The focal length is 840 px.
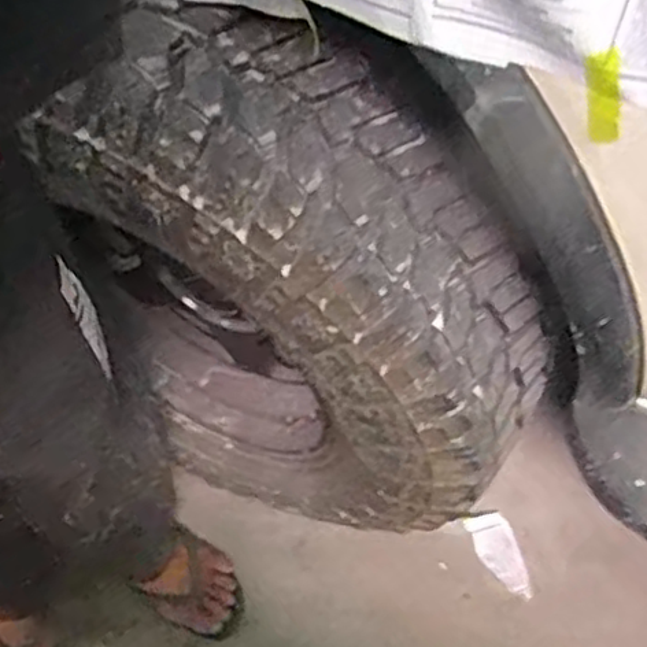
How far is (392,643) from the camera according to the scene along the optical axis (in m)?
1.167

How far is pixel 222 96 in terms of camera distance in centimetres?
64.4

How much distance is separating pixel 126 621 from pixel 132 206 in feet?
2.372

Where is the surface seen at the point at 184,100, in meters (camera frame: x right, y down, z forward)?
(-0.103, -0.162, 0.638)

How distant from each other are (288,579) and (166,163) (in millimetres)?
767

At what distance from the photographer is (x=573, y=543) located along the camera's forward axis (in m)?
1.172

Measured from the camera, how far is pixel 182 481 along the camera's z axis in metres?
1.276

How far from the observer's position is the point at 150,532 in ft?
3.642

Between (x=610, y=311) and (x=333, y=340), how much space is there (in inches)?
8.93

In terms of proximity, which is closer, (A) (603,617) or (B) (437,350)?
(B) (437,350)

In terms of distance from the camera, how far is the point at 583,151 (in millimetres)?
498

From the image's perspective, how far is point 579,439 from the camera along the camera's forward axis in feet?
2.756

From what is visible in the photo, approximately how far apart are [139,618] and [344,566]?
30.7 cm

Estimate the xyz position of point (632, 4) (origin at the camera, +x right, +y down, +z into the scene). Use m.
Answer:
(0.145, -0.147, 0.405)

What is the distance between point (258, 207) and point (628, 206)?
0.269 m

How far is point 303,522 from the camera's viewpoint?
1258 millimetres

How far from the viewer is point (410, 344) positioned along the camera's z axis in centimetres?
70.5

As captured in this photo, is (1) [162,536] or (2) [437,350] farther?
(1) [162,536]

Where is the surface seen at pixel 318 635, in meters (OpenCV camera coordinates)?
(-0.007, 0.452, 1.180)

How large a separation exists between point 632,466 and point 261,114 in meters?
0.486

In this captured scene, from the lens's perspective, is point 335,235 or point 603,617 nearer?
point 335,235
